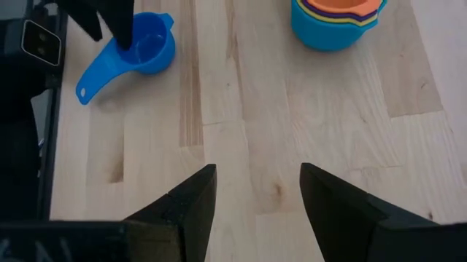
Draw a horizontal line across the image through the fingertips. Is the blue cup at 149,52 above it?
yes
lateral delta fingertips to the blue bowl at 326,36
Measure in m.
right: 0.075 m
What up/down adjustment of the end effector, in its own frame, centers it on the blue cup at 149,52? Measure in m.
up: 0.047 m
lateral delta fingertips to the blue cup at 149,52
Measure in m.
left: 0.114 m
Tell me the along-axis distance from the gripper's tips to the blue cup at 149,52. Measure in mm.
about 205 mm
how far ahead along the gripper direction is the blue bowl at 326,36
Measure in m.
about 0.140 m
